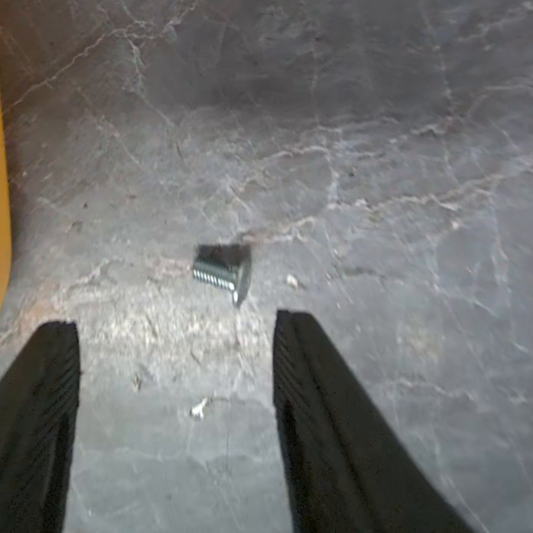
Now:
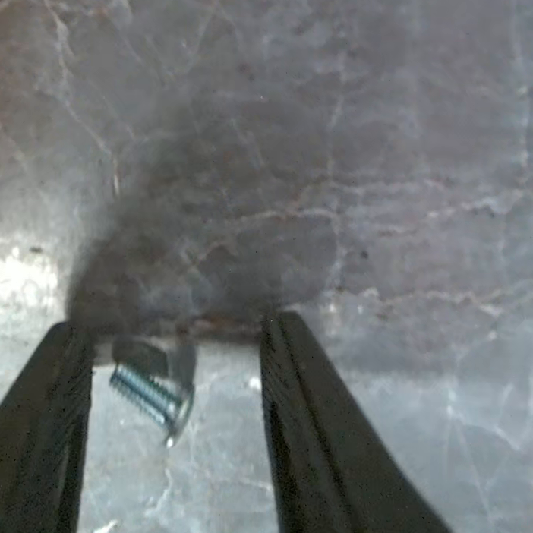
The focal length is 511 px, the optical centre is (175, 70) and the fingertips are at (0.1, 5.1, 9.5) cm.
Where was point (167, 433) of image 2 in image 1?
[236, 315]
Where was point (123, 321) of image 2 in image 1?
[194, 242]
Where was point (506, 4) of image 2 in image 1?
out of view
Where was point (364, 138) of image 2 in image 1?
[337, 93]
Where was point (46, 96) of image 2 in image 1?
[130, 93]
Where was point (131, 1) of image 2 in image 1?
[175, 26]
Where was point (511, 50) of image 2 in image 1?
[423, 22]
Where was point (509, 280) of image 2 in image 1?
[458, 182]
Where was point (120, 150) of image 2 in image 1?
[179, 122]
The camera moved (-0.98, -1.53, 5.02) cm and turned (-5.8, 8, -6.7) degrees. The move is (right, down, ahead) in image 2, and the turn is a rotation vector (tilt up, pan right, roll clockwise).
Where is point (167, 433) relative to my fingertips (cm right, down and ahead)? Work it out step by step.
Match in image 1: (236, 315)
Lens distortion: small
Without the rotation = (236, 315) rotated by (5.8, -8, 6.7) degrees = (139, 255)
Disparity in y = 255 - 433 = -178 px
Pixels from centre = 255 - 70 = 185 px
Depth = (focal length · move down - pixels from centre · move ahead) / disparity = (511 · (-1.53) - 185 · 5.02) / (-178) = (-781.83 - 928.7) / (-178) = -1710.53 / (-178) = 9.6 cm
Right of the camera ≈ -0.2 cm
Down from the camera ≈ 6.4 cm
From the fingertips = (right, down, depth) - fingertips = (-0.2, 6.4, 9.6) - (0.1, 5.1, 9.5) = (-0.3, 1.3, 0.1) cm
Between the fingers? maybe
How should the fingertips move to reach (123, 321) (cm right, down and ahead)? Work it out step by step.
Match in image 1: (194, 242)
Lens distortion: small
Without the rotation = (194, 242) rotated by (5.8, -8, 6.7) degrees = (106, 184)
Disparity in y = 184 - 321 = -137 px
Pixels from centre = 184 - 70 = 114 px
Depth = (focal length · move down - pixels from centre · move ahead) / disparity = (511 · (-1.53) - 114 · 5.02) / (-137) = (-781.83 - 572.28) / (-137) = -1354.11 / (-137) = 9.9 cm
Right of the camera ≈ -1.0 cm
Down from the camera ≈ 4.5 cm
From the fingertips = (right, down, depth) - fingertips = (-1.0, 4.5, 9.9) - (0.1, 5.1, 9.5) = (-1.1, -0.6, 0.4) cm
Between the fingers? maybe
